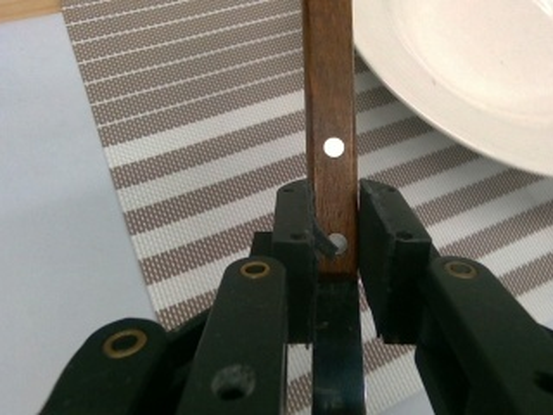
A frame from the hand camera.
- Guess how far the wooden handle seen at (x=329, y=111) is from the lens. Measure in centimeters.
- 9.8 centimeters
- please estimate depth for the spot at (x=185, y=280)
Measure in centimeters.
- 16.0 centimeters
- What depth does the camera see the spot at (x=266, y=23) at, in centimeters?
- 21.0 centimeters
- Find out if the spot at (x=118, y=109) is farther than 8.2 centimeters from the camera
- yep
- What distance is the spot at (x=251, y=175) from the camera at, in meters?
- 0.178 meters
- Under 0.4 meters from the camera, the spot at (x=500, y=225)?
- yep
